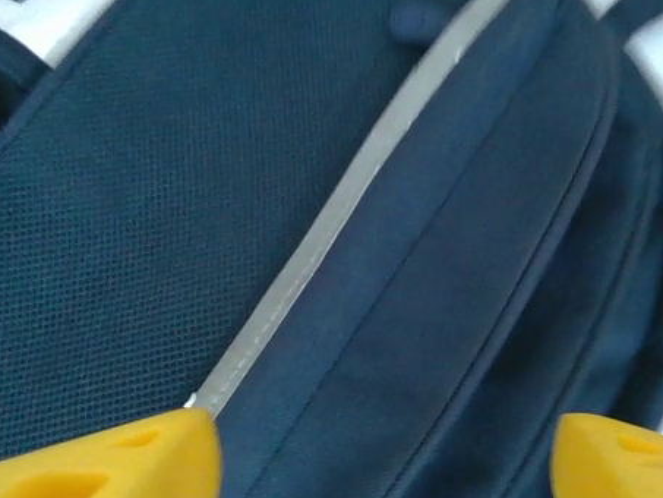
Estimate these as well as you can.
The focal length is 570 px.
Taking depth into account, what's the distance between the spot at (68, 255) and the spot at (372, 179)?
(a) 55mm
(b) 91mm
(b) 91mm
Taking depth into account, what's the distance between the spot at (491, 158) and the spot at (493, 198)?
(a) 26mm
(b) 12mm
(b) 12mm
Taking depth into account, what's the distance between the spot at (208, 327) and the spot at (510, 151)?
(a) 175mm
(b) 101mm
(b) 101mm
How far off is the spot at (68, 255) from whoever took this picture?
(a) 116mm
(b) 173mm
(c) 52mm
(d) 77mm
(b) 173mm
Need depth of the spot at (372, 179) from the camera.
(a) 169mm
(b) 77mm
(a) 169mm
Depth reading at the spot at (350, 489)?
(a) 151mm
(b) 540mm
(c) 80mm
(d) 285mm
(a) 151mm
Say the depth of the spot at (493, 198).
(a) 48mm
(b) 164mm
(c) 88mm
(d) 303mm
(b) 164mm
